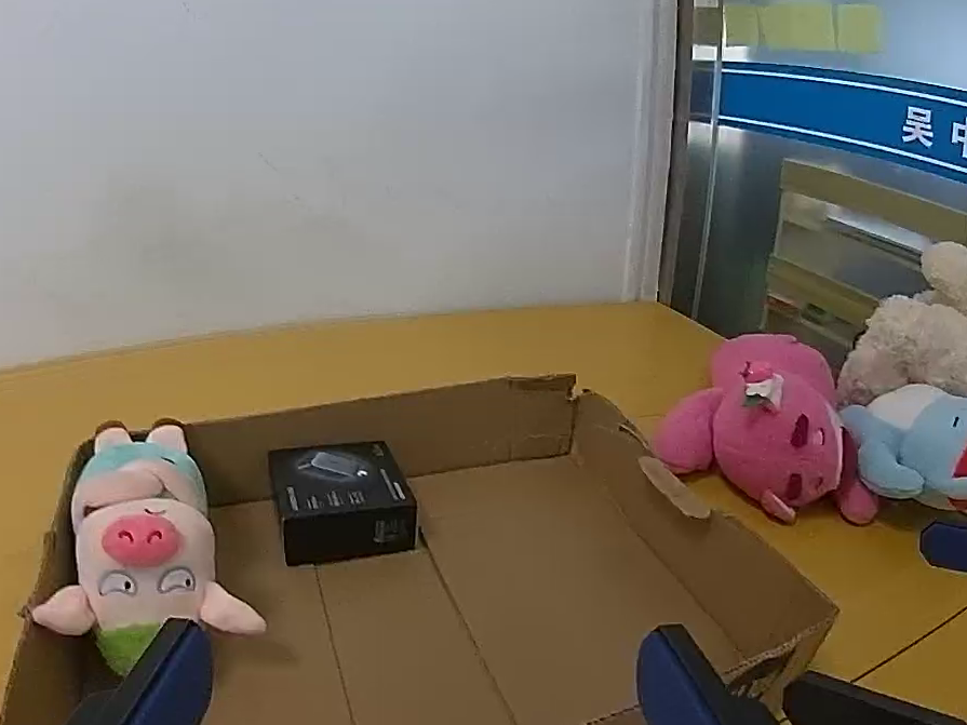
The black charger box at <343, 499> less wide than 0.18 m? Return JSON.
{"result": true}
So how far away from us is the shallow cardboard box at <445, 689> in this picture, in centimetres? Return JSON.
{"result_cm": 38.0}
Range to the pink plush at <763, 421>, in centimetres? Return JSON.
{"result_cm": 51.7}
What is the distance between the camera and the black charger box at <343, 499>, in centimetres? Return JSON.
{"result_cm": 47.9}
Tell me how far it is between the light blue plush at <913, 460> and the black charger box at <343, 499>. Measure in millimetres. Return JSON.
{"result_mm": 507}
